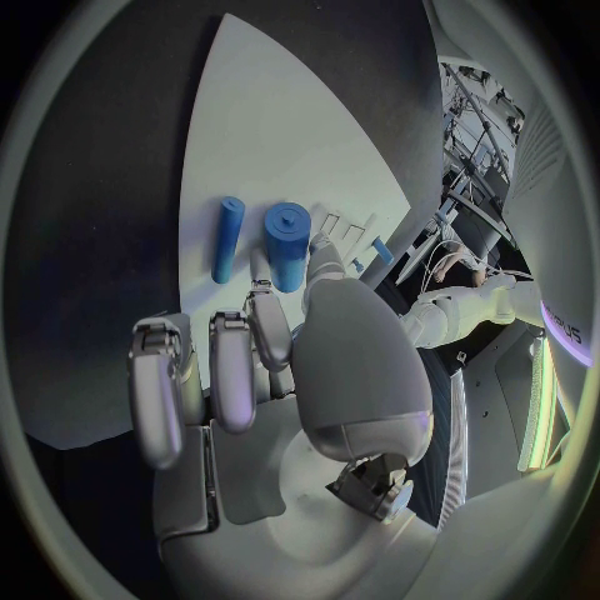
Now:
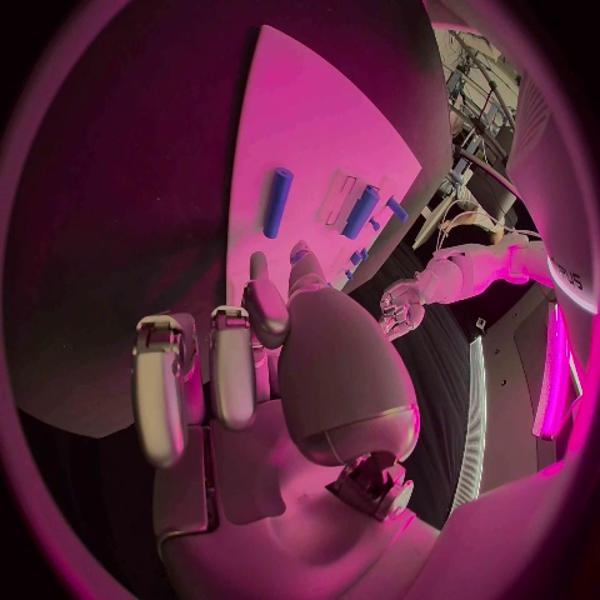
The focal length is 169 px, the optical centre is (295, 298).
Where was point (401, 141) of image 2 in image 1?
[392, 178]
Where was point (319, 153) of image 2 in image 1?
[291, 183]
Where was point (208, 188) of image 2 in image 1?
[146, 220]
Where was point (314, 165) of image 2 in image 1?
[285, 198]
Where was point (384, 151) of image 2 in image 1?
[372, 188]
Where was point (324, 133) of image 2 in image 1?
[299, 159]
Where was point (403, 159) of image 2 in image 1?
[392, 198]
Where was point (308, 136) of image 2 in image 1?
[276, 162]
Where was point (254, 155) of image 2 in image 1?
[202, 182]
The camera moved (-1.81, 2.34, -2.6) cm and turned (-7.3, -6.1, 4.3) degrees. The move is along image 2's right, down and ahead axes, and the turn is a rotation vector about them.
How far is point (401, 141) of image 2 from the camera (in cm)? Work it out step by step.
Match in image 1: (392, 178)
Lens distortion: too large to triangulate
Depth ≈ 17.3 cm
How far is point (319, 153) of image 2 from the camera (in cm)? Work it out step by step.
Match in image 1: (291, 183)
Lens distortion: too large to triangulate
Depth ≈ 12.9 cm
